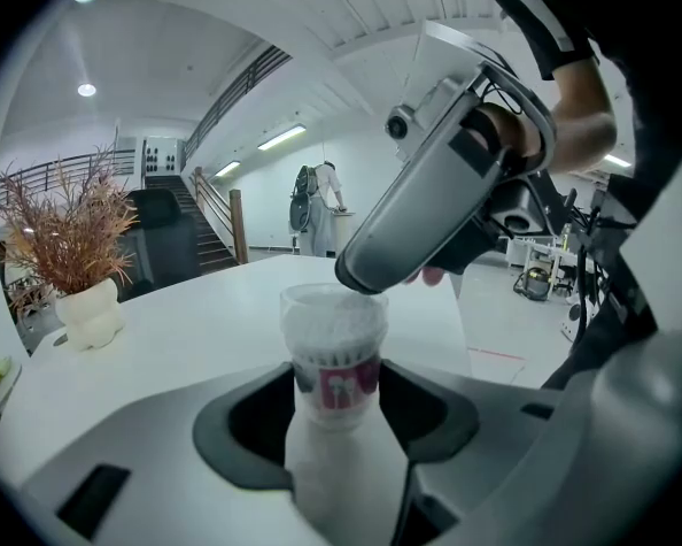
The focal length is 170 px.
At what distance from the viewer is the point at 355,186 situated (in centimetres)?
265.4

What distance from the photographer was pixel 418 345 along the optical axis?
16.6cm

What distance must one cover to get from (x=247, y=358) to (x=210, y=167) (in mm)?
5456

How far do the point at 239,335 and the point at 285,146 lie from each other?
403.9cm

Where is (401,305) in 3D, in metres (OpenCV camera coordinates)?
(0.093, 0.049, 0.258)

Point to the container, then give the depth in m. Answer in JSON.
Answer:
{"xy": [334, 332], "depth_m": 0.070}

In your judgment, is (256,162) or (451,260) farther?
(256,162)

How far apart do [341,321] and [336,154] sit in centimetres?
326.5

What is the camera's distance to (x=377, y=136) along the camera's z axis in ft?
7.39

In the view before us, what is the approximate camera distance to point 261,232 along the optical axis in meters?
4.01

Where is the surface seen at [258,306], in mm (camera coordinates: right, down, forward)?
(-135, 55, 266)

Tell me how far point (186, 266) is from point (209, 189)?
11.516 feet

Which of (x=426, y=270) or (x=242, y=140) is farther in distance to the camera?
(x=242, y=140)

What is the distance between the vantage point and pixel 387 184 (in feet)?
7.92

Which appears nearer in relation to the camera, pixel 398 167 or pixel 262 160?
pixel 398 167

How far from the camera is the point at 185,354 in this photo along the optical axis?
141 mm

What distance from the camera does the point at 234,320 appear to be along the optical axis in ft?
0.72

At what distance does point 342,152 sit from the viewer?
8.448 feet
